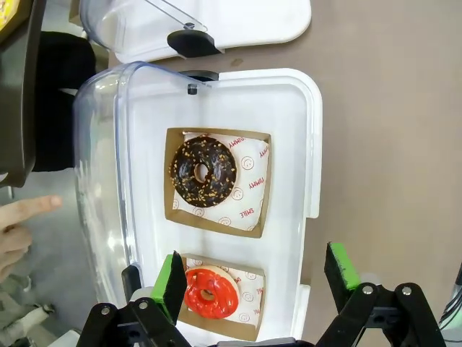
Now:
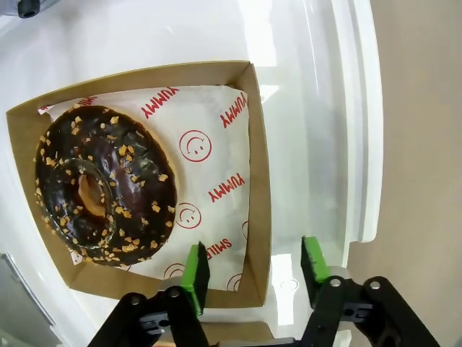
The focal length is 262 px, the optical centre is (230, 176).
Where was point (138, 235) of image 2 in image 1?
[217, 189]
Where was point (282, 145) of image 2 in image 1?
[282, 168]
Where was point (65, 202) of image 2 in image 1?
[187, 172]
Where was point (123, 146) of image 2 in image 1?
[221, 154]
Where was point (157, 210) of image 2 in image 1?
[227, 181]
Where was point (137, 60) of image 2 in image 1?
[231, 123]
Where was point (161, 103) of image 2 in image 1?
[237, 143]
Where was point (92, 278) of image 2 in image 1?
[180, 217]
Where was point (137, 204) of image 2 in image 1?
[220, 177]
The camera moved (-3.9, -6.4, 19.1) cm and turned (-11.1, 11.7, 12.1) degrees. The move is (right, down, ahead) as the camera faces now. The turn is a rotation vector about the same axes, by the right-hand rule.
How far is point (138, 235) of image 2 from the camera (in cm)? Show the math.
Match in image 1: (217, 189)
Lens distortion: too large to triangulate
Depth by eye ≈ 12.1 cm
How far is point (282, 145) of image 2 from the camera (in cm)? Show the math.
Match in image 1: (282, 168)
Lens distortion: small
Corrected for the turn = (282, 168) rotated by (11.1, -11.7, -12.1) degrees = (220, 112)
Disparity in x = 220 - 282 = -62 px
Pixels from centre = 220 - 230 = -10 px
Depth = (focal length * move right - pixels from centre * move ahead) / disparity = (262 * (-3.9) - (-10) * 19.1) / (-62) = (-1021.8 - (-191)) / (-62) = -830.8 / (-62) = 13.4 cm
